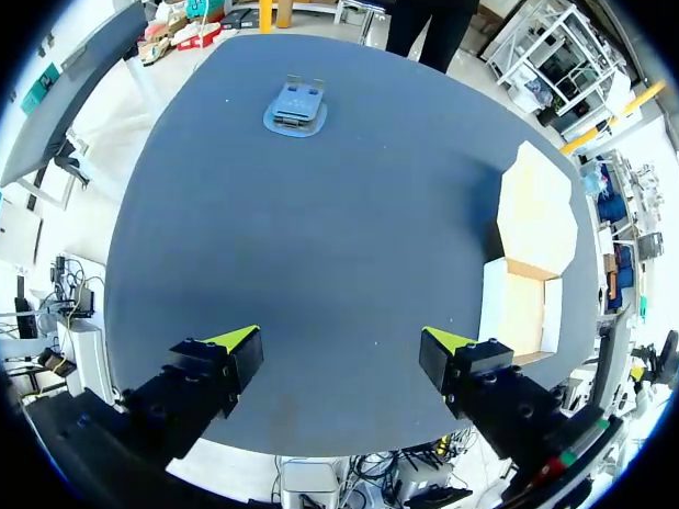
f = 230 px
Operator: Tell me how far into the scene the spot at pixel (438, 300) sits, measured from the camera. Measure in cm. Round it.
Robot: 26 centimetres, roughly.
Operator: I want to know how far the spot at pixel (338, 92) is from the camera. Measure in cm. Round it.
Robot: Roughly 29 centimetres from the viewpoint.
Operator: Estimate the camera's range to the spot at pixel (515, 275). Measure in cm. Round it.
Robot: Roughly 29 centimetres from the viewpoint.
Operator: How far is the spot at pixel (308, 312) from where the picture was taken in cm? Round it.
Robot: It's 23 centimetres away.
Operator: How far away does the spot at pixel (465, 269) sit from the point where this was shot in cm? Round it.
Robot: Approximately 27 centimetres.
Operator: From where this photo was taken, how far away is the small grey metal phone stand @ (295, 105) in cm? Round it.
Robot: 25 centimetres or so.
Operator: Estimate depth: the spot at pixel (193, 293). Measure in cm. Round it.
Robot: That's 21 centimetres.
